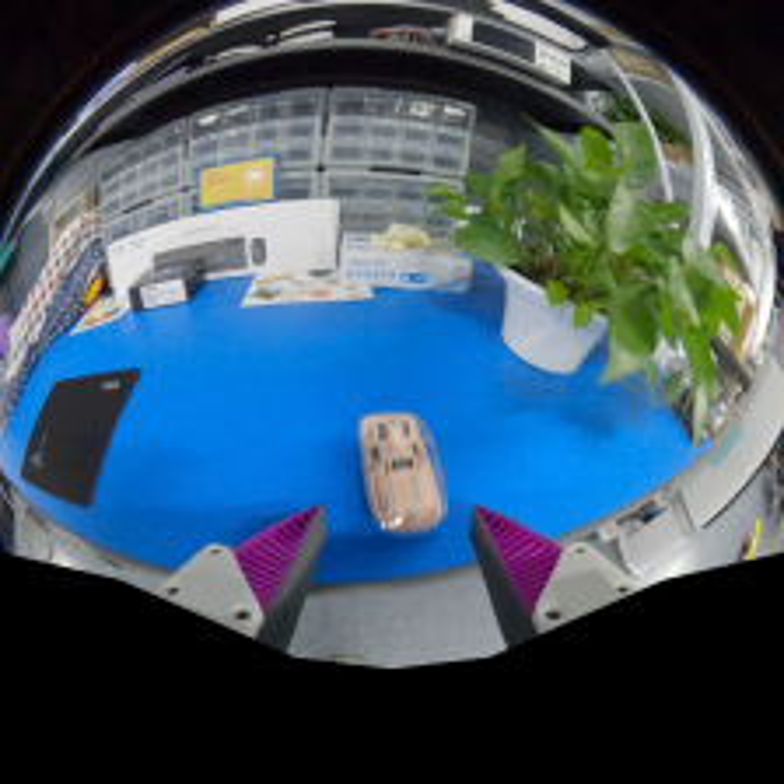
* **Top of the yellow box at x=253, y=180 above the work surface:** 221 mm
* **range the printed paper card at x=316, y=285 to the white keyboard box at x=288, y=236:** 114 mm
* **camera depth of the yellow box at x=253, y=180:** 388 mm
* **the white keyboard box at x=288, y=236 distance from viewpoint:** 476 mm
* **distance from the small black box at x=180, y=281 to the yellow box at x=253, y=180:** 214 mm
